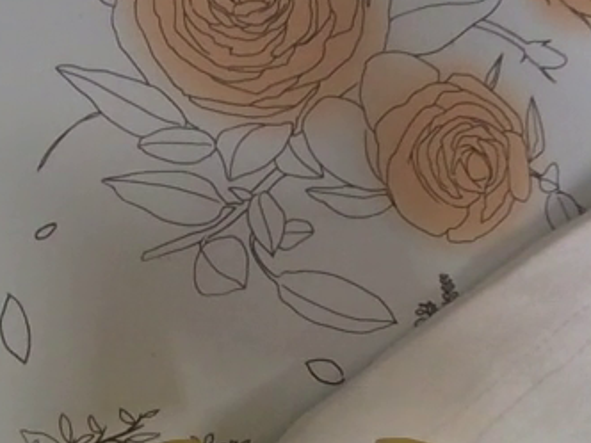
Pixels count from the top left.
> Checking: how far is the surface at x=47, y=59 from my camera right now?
98 mm from the camera.
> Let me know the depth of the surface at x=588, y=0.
Approximately 117 mm.
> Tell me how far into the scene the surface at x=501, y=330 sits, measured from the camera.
Depth: 115 mm.
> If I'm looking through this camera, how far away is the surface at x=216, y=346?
It's 106 mm away.
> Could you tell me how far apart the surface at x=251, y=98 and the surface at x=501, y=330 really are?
Close to 55 mm.
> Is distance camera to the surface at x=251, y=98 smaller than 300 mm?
Yes.
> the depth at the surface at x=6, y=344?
About 99 mm.
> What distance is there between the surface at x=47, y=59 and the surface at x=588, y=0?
I get 88 mm.
